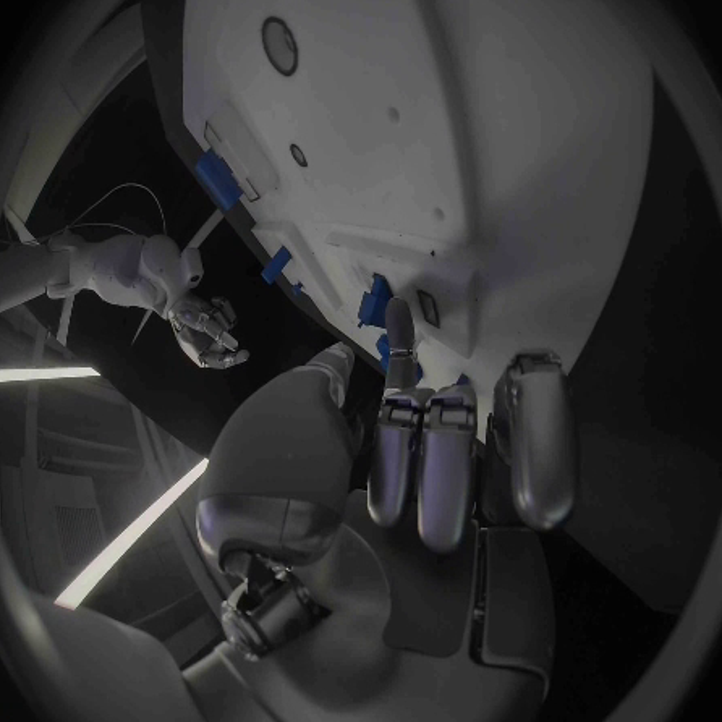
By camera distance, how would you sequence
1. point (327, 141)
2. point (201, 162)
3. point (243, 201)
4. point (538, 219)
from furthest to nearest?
point (243, 201)
point (201, 162)
point (327, 141)
point (538, 219)

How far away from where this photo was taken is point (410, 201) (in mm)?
74

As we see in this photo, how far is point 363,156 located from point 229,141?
0.406 ft

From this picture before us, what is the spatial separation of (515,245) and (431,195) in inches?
1.27

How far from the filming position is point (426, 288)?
0.351 feet

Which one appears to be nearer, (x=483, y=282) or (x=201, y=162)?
(x=483, y=282)

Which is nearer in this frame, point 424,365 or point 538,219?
point 538,219

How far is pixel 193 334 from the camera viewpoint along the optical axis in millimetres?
329

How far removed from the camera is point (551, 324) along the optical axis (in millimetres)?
67

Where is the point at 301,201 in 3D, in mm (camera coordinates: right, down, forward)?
(-46, -100, 153)

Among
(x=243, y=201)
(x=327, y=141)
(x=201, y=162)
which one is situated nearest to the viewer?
(x=327, y=141)

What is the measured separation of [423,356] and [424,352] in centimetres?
1.1

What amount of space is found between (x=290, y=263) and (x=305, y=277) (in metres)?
0.03

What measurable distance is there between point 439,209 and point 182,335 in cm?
42.9

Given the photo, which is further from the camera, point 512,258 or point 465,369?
point 465,369

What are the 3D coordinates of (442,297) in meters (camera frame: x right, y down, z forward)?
(0.040, -0.025, 0.102)

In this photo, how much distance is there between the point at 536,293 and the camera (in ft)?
0.21

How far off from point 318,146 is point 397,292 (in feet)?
0.26

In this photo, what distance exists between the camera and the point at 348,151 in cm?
7.4

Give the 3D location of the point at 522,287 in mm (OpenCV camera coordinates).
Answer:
(61, -23, 69)

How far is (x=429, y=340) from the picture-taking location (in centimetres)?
16.5

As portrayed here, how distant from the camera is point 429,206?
6.9 centimetres

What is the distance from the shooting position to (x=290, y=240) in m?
0.20
